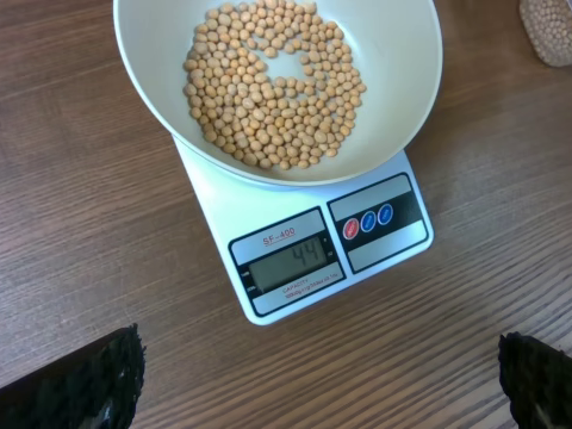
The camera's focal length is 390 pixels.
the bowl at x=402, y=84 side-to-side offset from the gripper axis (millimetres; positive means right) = +44
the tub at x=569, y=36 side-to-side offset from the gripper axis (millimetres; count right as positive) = +199
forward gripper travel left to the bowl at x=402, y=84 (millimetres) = 180
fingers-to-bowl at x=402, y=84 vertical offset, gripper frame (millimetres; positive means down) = -40
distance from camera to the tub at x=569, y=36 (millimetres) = 320
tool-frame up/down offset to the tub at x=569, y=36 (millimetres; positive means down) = -65
